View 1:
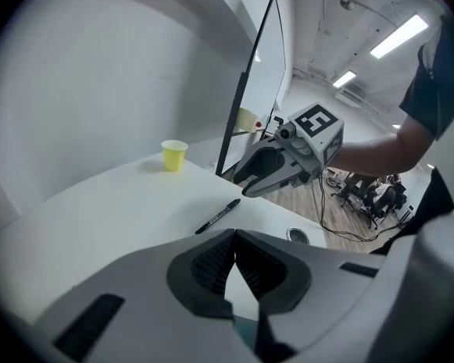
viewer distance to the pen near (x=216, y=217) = 24cm
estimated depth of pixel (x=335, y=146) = 13cm
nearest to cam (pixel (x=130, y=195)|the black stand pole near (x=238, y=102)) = Pixel (x=130, y=195)
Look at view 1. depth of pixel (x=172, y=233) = 19cm
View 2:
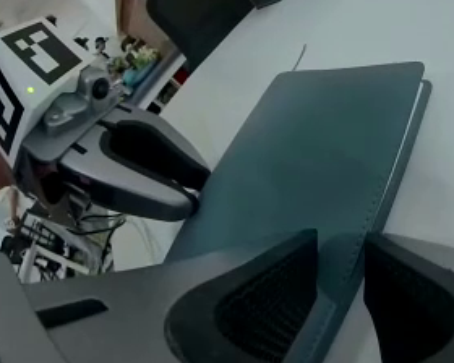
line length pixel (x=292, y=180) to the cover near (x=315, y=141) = 3cm
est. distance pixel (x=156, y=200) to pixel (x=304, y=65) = 18cm
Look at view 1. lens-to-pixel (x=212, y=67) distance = 56cm
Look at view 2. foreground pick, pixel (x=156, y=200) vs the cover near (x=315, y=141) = The cover near (x=315, y=141)
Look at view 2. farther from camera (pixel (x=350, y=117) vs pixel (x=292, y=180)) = Pixel (x=292, y=180)
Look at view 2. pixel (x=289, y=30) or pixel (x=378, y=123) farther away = Pixel (x=289, y=30)
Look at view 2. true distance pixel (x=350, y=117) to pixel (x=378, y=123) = 2cm
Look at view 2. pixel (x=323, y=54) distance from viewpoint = 21cm
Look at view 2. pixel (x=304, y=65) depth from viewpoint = 22cm
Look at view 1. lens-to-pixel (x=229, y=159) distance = 170cm
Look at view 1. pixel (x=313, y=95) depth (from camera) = 326cm
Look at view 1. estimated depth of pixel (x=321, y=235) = 25cm
